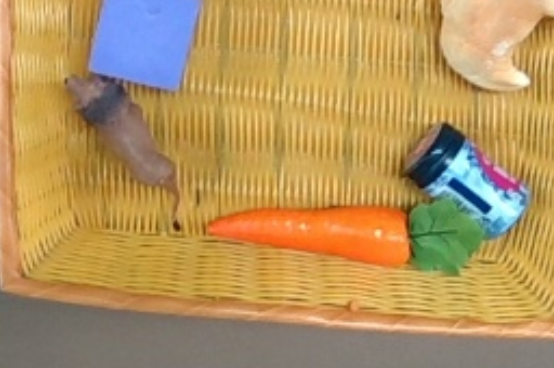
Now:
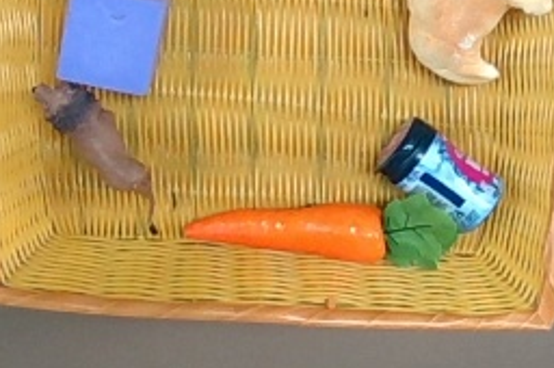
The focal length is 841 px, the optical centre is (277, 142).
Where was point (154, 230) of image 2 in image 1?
[177, 226]
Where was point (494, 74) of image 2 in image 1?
[525, 82]
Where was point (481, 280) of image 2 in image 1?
[503, 287]
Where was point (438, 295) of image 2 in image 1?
[460, 301]
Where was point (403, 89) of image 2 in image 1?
[432, 94]
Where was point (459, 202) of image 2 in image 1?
[486, 208]
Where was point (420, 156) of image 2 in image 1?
[449, 162]
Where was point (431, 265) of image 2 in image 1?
[454, 270]
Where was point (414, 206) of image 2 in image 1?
[440, 211]
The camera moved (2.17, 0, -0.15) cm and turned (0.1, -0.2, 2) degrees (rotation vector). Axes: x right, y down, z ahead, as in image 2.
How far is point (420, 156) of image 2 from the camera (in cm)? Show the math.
Same point in image 1: (449, 162)
Lens distortion: small
Corrected for the turn = (449, 162) rotated by (-0.1, 0.2, -2) degrees = (453, 157)
Shift in x = 453 - 420 = 33 px
Pixels from centre = 453 - 277 = 176 px
Depth = (focal length * move right - pixels from centre * move ahead) / shift = (841 * 2.17 - 176 * (-0.15)) / 33 = (1824.97 - (-26.4)) / 33 = 1851.37 / 33 = 56.1 cm
